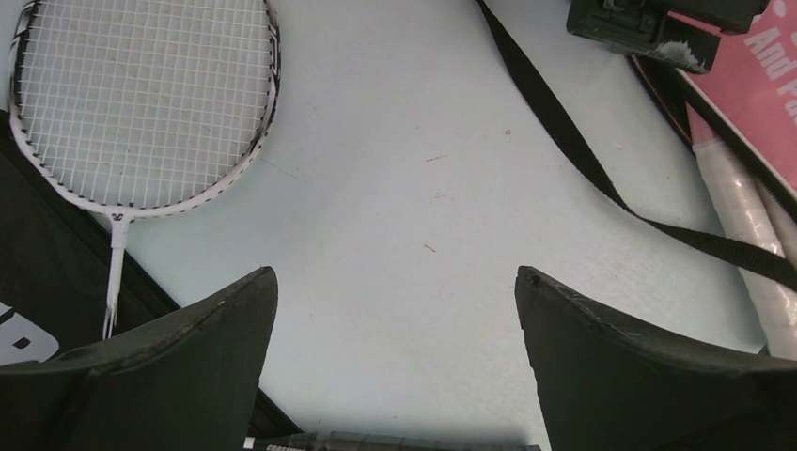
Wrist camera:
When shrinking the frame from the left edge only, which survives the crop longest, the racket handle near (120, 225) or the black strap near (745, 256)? the black strap
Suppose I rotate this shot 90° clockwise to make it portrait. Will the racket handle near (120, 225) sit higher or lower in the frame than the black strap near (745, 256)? higher
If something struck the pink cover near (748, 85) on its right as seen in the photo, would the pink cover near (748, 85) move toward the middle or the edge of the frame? the middle
